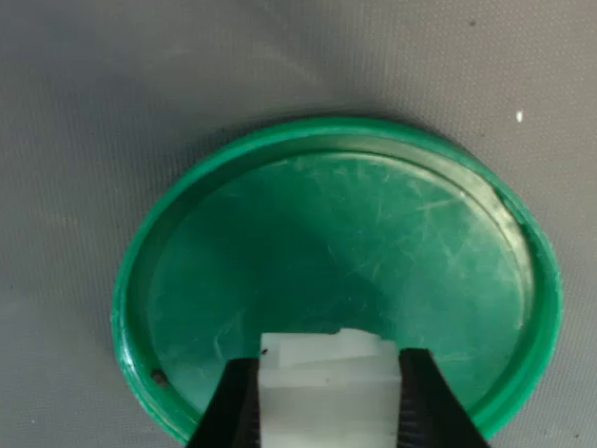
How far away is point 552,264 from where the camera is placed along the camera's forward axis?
0.403 ft

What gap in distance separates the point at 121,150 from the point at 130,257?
20mm

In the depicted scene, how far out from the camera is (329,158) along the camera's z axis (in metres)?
0.12

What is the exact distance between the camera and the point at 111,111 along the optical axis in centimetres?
11.3

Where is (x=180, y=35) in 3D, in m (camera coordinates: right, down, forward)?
(-0.020, -0.031, 0.107)

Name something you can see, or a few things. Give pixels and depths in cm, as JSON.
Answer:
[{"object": "white terminal", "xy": [326, 407], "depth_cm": 11.1}, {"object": "green lid", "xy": [383, 250], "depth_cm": 12.5}]

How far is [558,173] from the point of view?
121 mm

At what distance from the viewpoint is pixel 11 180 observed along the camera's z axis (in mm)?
119

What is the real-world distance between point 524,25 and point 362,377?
0.07 metres

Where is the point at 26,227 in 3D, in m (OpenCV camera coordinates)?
(-0.052, 0.001, 0.123)

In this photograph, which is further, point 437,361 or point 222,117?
point 437,361

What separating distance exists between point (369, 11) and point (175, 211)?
0.05 metres

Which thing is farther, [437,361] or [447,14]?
[437,361]

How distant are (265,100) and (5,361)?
0.08 meters

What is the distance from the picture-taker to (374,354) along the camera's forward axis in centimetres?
11.6

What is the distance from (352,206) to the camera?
0.12 meters

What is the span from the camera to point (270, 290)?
129 mm
